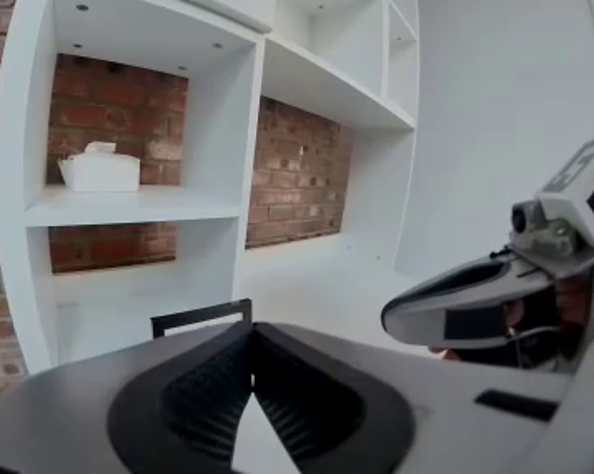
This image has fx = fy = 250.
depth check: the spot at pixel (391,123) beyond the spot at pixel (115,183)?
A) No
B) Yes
B
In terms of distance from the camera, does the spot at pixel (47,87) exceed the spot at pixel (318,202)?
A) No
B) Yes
A
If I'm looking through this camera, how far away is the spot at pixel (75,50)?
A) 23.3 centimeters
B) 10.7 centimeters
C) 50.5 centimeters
A
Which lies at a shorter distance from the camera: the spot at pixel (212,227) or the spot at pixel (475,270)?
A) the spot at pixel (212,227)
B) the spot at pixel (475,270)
B
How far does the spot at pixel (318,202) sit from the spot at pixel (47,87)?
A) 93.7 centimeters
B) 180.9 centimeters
A
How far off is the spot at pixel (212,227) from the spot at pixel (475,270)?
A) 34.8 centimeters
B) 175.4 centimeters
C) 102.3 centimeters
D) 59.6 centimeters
A
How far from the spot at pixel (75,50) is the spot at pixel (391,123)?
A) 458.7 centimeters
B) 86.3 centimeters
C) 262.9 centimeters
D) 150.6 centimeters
B
